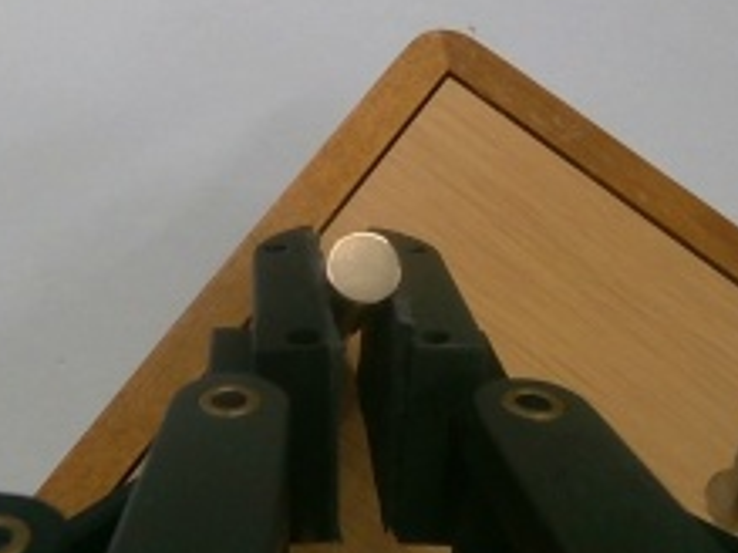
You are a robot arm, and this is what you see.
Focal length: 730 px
proximity winner point (618, 18) vs point (18, 126):
point (18, 126)
proximity winner point (621, 102) vs point (160, 139):
point (160, 139)
proximity winner point (119, 21) vs point (133, 177):
point (133, 177)
camera range to point (311, 109) (cm):
21.0
